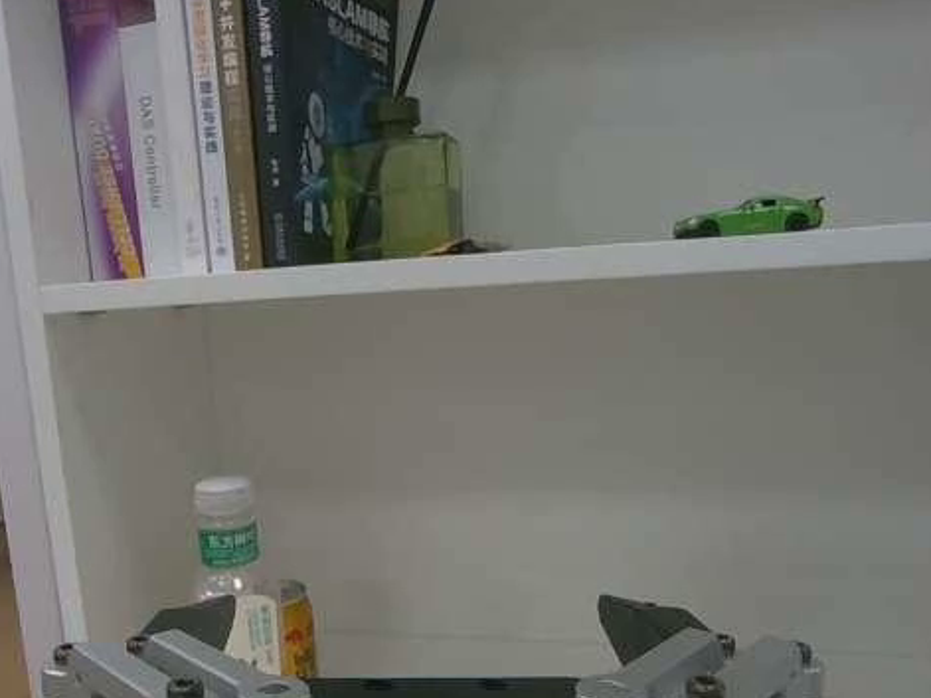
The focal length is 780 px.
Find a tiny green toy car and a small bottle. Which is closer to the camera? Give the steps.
Tiny green toy car: pixel (763, 214), depth ≈ 45.1 cm
Small bottle: pixel (396, 182), depth ≈ 55.2 cm
Compare the depths: 45.1 < 55.2
Closer: tiny green toy car
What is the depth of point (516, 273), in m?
0.435
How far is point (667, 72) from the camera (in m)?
0.611
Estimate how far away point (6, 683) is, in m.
2.337
